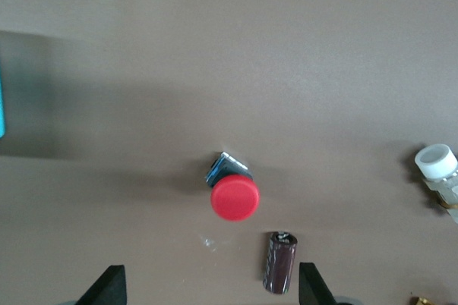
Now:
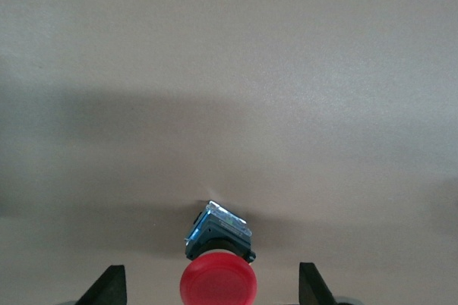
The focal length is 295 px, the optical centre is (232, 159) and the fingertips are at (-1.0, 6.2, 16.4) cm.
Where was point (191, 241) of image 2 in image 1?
[211, 177]
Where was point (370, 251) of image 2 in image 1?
[335, 193]
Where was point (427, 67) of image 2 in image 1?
[377, 61]
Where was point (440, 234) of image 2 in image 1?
[384, 181]
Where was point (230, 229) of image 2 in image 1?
[239, 168]
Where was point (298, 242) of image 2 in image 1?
[284, 184]
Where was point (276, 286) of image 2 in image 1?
[268, 216]
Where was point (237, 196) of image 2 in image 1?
[242, 149]
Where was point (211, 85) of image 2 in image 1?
[227, 68]
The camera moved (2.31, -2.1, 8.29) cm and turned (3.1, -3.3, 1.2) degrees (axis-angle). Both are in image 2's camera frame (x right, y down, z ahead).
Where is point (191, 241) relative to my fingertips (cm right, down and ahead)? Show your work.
In image 1: (211, 177)
Lens distortion: small
Without the rotation = (211, 177) rotated by (-3.1, 3.3, -1.2) degrees = (229, 193)
Shift in y = 193 - 241 = -48 px
Pixels from centre = 193 - 159 = 34 px
Depth = (focal length · move down - pixels from centre · move ahead) / shift = (295 · (-2.1) - 34 · 8.29) / (-48) = (-619.5 - 281.86) / (-48) = -901.36 / (-48) = 18.8 cm
Right of the camera = (x - centre x) · depth / focal length = (191 - 232) · 18.8 / 295 = -2.6 cm
Down from the camera = (y - centre y) · depth / focal length = (241 - 159) · 18.8 / 295 = 5.2 cm
From the fingertips = (right, down, depth) - fingertips = (-2.6, 5.2, 18.8) - (-1.0, 6.2, 16.4) = (-1.6, -1.0, 2.4) cm
Between the fingers? no
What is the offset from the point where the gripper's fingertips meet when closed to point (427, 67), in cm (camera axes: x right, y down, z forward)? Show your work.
In image 1: (377, 61)
Lens distortion: small
Without the rotation = (377, 61) rotated by (-3.1, 3.3, -1.2) degrees = (394, 73)
Shift in x = 394 - 427 = -33 px
Pixels from centre = 394 - 232 = 162 px
Depth = (focal length · move right - pixels from centre · move ahead) / shift = (295 · 2.31 - 162 · 8.29) / (-33) = (681.45 - 1342.98) / (-33) = -661.53 / (-33) = 20.0 cm
Right of the camera ≈ 13.4 cm
Down from the camera ≈ -6.3 cm
From the fingertips = (right, down, depth) - fingertips = (13.4, -6.3, 20.0) - (-1.0, 6.2, 16.4) = (14.4, -12.5, 3.6) cm
Between the fingers? no
